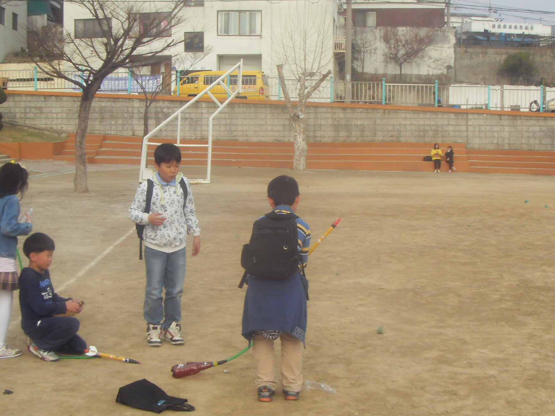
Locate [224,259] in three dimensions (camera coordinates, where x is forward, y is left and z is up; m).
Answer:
(8.48, 0.70, -0.66)

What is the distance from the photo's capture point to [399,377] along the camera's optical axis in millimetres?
4752

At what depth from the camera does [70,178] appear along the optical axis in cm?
1774

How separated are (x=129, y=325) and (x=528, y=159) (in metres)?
23.3

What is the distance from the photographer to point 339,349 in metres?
5.32

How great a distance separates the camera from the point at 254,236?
13.9 feet

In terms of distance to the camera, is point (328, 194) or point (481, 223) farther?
point (328, 194)

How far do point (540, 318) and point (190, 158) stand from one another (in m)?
19.3

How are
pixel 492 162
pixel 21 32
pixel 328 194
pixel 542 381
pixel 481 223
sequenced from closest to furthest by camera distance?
pixel 542 381, pixel 481 223, pixel 328 194, pixel 492 162, pixel 21 32

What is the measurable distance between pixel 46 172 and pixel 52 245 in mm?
15446

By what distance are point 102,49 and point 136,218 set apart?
31.5 metres

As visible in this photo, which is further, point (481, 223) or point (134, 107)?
point (134, 107)

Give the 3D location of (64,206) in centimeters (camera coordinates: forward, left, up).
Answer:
(1205, 399, 2)

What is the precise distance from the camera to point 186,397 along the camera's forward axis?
428 centimetres

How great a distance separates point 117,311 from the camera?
6.19 meters

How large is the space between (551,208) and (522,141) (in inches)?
577

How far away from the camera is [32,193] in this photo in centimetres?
1388

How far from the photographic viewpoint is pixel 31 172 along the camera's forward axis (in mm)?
18636

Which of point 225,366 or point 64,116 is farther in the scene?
point 64,116

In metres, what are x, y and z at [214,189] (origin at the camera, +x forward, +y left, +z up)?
(15.89, 1.55, 0.46)

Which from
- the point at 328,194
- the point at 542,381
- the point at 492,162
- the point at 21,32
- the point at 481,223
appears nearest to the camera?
the point at 542,381

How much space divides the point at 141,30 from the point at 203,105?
1032cm

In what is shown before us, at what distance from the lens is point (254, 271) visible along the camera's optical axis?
13.7ft
